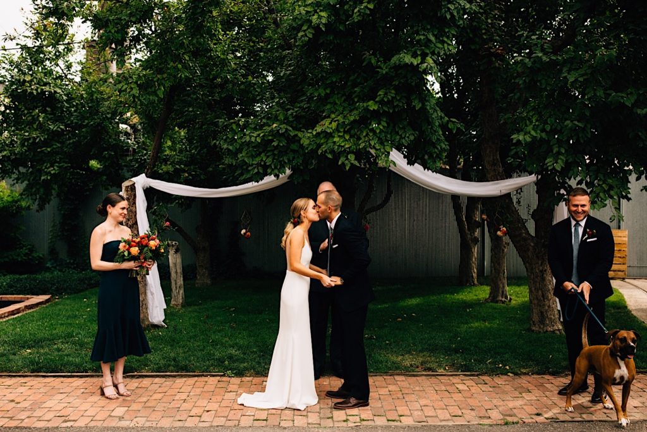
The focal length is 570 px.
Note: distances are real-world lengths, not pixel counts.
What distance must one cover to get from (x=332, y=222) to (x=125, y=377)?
286cm

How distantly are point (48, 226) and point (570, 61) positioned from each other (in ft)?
47.6

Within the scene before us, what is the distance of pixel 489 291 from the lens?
12375 mm

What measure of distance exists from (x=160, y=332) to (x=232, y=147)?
2.93 metres

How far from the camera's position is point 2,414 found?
507 centimetres

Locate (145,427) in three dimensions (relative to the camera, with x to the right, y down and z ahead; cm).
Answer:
(-148, 176, 475)

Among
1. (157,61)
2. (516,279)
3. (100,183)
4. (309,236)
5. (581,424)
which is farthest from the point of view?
(516,279)

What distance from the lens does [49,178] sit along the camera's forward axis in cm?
1128

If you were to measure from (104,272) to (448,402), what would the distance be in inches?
140

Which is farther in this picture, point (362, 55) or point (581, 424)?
point (362, 55)

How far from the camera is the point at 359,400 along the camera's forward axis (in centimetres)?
523

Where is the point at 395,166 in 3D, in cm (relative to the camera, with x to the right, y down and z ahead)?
(102, -70, 804)

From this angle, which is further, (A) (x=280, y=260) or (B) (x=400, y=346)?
(A) (x=280, y=260)

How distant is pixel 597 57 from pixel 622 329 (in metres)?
4.55

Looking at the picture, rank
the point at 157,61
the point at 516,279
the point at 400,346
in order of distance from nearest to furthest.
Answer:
the point at 400,346 < the point at 157,61 < the point at 516,279

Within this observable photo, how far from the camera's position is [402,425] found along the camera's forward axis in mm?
4766

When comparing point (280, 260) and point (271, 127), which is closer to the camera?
point (271, 127)

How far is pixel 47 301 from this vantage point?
462 inches

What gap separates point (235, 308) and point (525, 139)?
6381 mm

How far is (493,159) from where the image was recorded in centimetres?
879

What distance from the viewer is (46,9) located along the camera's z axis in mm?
8695

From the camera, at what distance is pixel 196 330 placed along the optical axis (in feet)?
28.1

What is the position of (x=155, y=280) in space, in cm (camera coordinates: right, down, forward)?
(-258, 99, 875)
